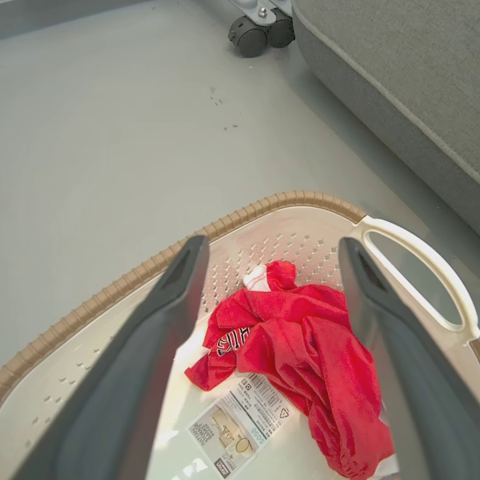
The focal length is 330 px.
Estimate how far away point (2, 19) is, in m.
0.445
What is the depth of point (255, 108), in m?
0.491
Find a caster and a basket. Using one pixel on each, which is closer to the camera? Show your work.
Caster: at (247, 35), depth ~ 50.9 cm
Basket: at (292, 225), depth ~ 27.4 cm
Depths: 27.4 < 50.9
Closer: basket
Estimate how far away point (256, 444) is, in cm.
29.5
